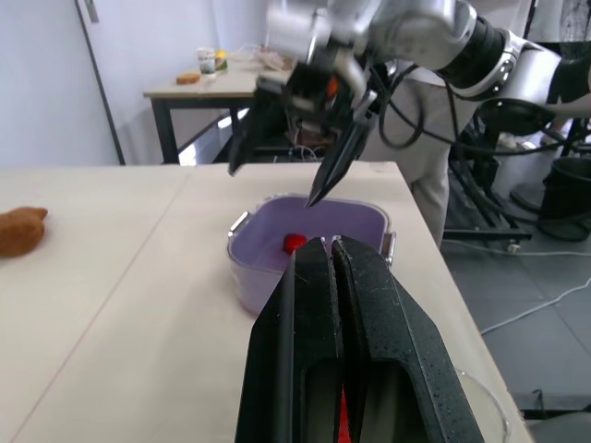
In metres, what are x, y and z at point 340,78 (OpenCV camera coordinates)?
(0.030, -0.099, 0.253)

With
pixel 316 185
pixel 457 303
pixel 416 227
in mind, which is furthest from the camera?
pixel 416 227

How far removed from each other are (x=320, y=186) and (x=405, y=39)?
135mm

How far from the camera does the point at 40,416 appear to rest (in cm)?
28.3

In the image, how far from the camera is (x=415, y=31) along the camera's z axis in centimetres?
28.1

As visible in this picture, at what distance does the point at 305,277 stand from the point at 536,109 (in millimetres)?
342

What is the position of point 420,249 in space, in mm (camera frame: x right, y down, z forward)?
(154, 37, 453)

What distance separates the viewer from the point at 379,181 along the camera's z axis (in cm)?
63.1

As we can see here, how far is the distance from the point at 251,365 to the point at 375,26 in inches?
10.81

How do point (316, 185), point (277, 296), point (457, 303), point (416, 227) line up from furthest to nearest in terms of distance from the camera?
point (416, 227)
point (457, 303)
point (316, 185)
point (277, 296)

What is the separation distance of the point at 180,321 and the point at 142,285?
8.0cm

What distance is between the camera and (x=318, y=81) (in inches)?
9.92

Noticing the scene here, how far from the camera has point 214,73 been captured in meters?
1.473

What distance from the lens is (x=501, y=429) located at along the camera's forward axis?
265 mm

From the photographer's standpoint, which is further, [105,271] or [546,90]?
[105,271]

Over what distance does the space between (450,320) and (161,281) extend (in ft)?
1.032

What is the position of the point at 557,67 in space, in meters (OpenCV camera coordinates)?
(0.225, -0.132, 0.312)

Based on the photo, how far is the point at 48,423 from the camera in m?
0.279

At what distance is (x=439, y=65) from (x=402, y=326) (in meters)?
0.314

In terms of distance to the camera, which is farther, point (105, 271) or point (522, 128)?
point (105, 271)

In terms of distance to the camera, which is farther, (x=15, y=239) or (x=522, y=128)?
(x=15, y=239)

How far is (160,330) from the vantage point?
0.356m

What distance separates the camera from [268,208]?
0.419 meters
